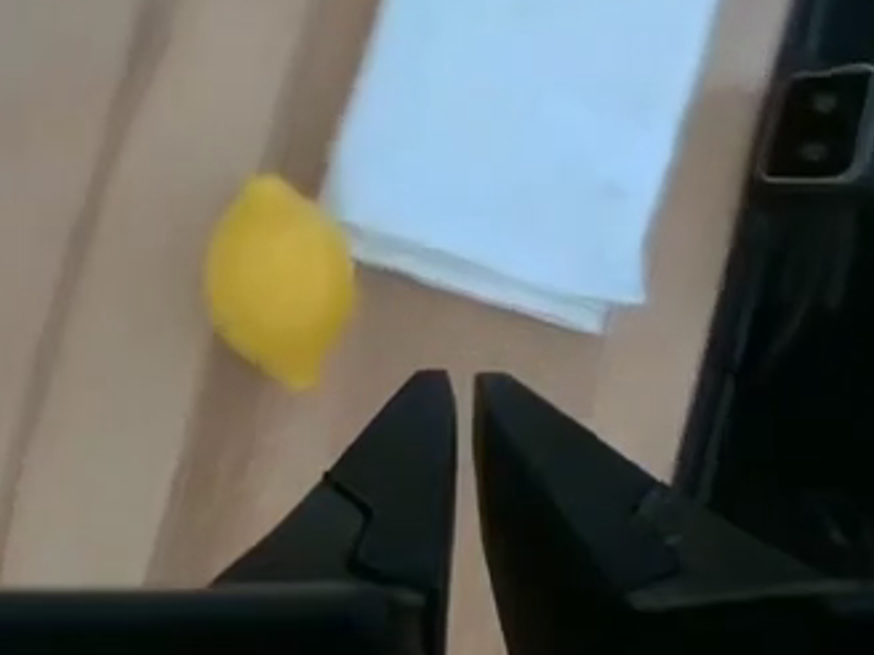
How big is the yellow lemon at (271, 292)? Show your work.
True size ≈ 4.6 cm
Endpoints: (239, 353), (318, 208)
Size in the image = √((318 - 239)² + (353 - 208)²) = 165 px
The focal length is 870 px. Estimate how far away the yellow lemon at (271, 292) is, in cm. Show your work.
Distance = focal length × true size / size in the image = 870 × 4.6 / 165 = 24.3 cm
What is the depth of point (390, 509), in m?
0.069
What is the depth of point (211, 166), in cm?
26.2
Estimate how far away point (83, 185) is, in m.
0.249
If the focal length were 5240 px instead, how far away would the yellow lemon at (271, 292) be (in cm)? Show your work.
Distance = focal length × true size / size in the image = 5240 × 4.6 / 165 = 146.1 cm
